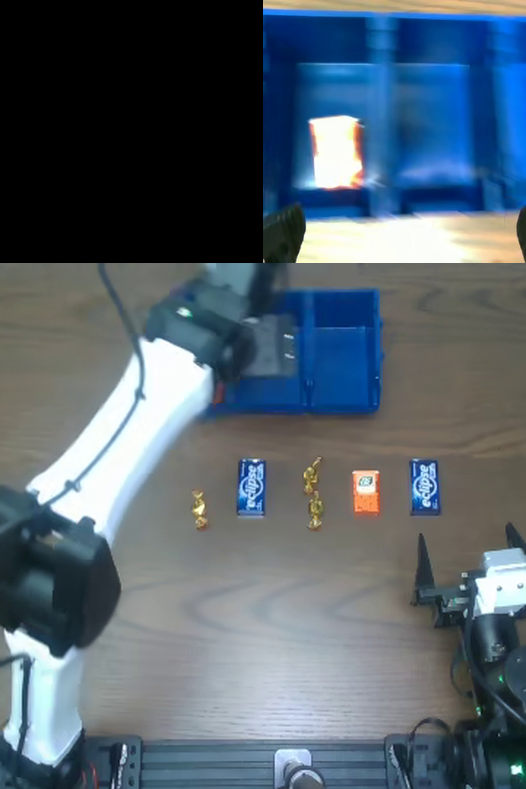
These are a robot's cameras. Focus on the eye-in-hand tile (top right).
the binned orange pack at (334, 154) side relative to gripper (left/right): left
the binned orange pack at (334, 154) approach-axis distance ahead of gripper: 10.7 cm
